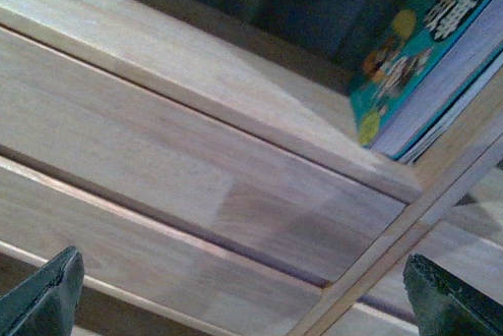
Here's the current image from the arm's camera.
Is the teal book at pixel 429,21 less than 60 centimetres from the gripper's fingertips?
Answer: yes
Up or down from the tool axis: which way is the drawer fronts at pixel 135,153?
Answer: down
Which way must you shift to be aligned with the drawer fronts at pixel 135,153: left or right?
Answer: left
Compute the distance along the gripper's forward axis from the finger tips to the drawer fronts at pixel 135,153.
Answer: 29.5 centimetres
